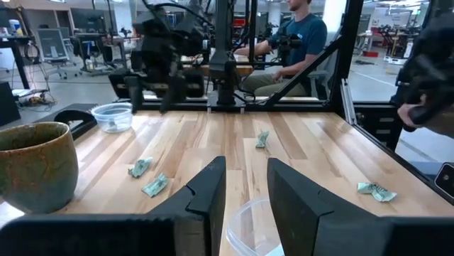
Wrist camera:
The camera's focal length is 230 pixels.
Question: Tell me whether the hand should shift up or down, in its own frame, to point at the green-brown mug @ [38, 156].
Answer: Down.

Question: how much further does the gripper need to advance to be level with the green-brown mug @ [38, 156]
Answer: ~158 mm.

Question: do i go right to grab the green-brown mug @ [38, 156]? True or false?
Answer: False.

